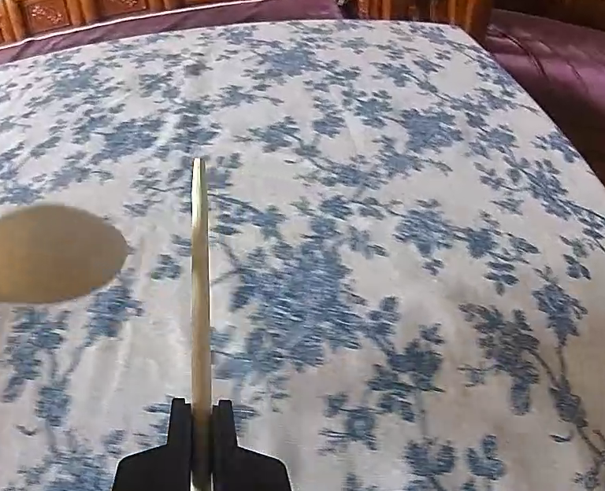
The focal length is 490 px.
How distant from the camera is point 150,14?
1058mm

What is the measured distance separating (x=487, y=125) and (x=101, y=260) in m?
0.324

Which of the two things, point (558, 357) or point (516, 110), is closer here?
point (558, 357)

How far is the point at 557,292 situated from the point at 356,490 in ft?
0.504

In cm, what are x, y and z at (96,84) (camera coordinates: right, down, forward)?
(-20.5, -17.3, 45.2)

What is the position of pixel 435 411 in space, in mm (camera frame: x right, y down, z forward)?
(57, 66, 187)

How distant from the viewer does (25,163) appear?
34.3cm

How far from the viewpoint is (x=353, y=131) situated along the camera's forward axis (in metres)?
0.354

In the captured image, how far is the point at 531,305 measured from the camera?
23.0 cm

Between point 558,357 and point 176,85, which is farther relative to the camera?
point 176,85

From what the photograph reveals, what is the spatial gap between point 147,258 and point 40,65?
442 mm

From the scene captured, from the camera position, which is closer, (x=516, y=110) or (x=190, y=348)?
(x=190, y=348)

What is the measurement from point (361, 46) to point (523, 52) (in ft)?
1.382

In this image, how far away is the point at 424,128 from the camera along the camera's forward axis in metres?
0.360

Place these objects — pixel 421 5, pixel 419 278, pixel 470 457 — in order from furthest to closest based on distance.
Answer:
pixel 421 5 > pixel 419 278 > pixel 470 457

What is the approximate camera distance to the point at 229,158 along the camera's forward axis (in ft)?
1.075

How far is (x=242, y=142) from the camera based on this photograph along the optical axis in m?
0.344

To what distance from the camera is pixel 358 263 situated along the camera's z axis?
0.251 m

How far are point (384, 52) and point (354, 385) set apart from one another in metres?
0.395

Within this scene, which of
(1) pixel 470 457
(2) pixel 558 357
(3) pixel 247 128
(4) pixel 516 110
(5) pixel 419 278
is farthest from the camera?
(4) pixel 516 110

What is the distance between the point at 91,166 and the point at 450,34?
0.456 m

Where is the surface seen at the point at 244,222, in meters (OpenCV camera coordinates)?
(-0.033, -0.013, 0.277)

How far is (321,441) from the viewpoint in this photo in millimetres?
178
